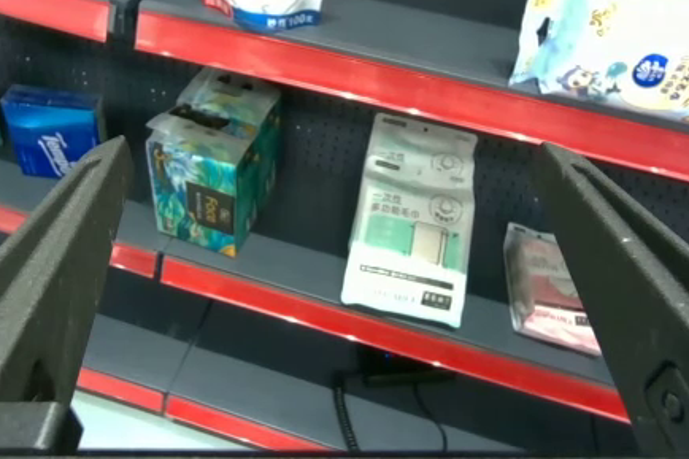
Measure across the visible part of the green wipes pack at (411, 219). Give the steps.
Physical span ≈ 17.2 cm
Edge pixels: (358, 209), (470, 230)
Apparent span = √((470 − 358)² + (230 − 209)²) = 114 px
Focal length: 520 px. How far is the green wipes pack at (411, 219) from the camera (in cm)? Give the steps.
Depth = focal length × physical span ÷ apparent span = 520 × 17.2 ÷ 114 = 78.5 cm
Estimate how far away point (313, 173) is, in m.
0.953
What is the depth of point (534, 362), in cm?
73.4
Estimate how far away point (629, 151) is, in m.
0.483
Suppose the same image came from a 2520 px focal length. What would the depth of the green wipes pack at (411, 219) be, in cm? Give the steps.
Depth = focal length × physical span ÷ apparent span = 2520 × 17.2 ÷ 114 = 380.2 cm
